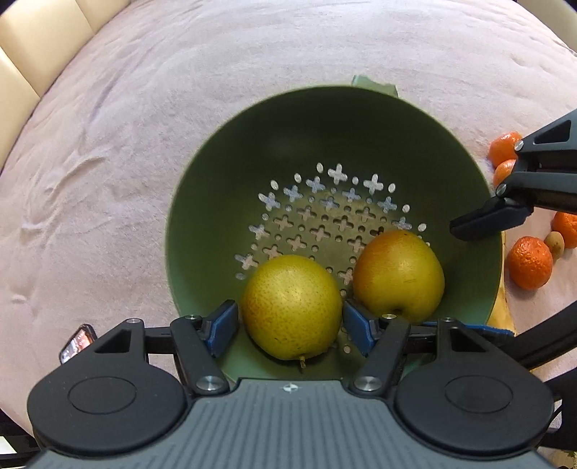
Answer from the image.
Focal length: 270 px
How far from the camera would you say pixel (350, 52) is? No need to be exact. 0.30 m
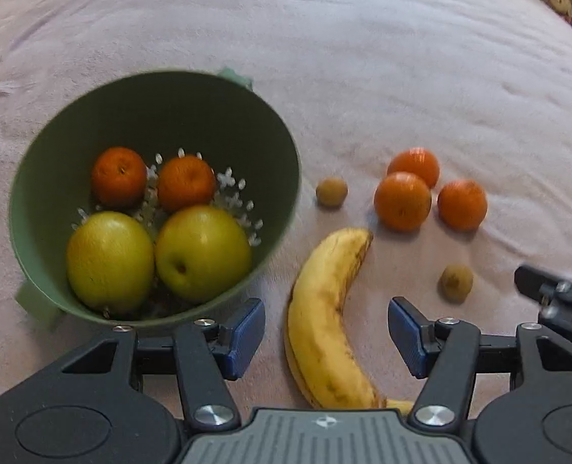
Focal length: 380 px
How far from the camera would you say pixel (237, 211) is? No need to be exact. 0.30 m
